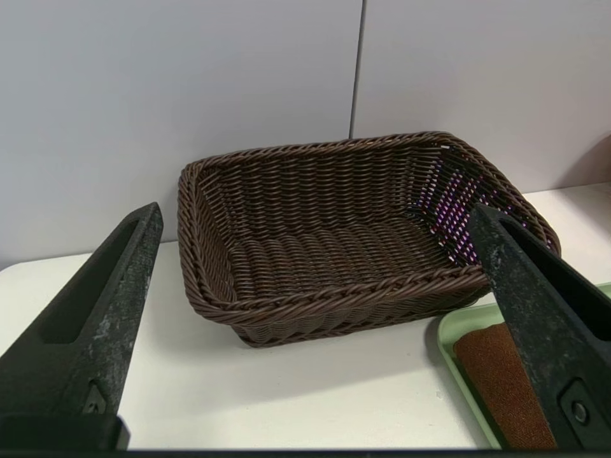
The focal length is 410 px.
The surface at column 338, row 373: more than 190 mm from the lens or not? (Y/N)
Y

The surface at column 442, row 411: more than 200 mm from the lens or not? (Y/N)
Y

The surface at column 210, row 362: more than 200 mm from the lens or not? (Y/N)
Y

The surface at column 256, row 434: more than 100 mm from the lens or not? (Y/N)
Y

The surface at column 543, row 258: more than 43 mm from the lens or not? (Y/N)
Y

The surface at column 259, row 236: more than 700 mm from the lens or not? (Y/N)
N

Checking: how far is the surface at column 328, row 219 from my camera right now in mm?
473

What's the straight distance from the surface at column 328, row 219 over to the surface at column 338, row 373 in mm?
180

